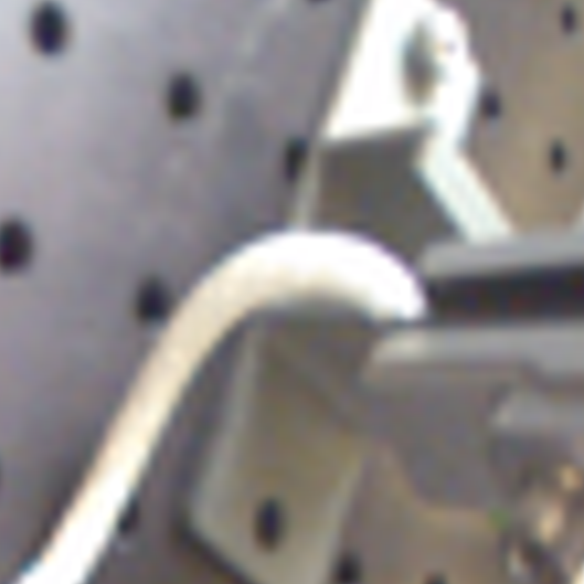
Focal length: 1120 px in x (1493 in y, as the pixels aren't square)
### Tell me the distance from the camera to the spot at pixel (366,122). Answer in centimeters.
19.6

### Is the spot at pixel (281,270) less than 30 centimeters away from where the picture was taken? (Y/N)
Y.

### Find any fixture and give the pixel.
(366,185)

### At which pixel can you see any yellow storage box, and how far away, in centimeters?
Not in view.

